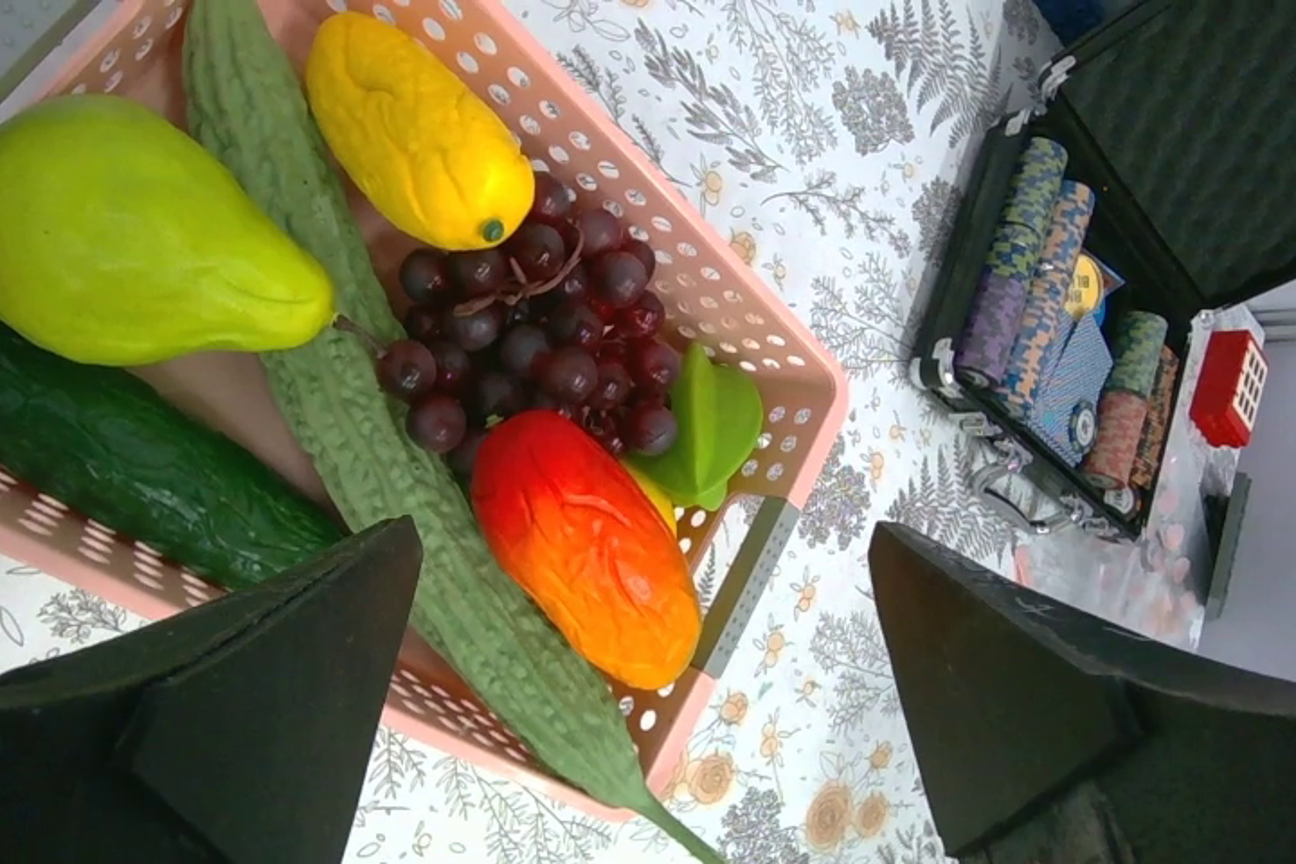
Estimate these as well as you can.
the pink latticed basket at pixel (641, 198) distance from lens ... 12 in.
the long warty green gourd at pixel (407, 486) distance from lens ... 10 in.
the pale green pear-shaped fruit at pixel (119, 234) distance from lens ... 8 in.
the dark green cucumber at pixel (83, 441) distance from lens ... 9 in.
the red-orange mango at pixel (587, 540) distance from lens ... 10 in.
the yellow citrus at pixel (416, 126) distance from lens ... 9 in.
